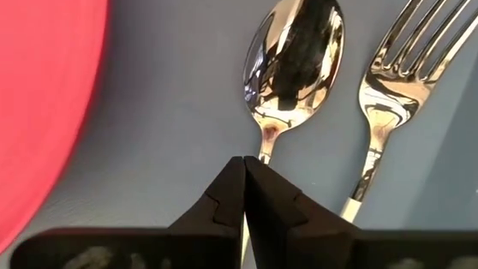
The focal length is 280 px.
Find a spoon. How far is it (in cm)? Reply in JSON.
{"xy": [296, 47], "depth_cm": 10.2}
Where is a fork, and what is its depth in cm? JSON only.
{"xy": [397, 87], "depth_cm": 10.8}
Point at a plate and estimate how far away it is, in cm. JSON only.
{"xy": [26, 15], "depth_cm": 11.5}
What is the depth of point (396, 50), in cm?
10.9
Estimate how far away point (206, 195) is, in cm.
7.1
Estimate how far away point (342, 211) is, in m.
0.114
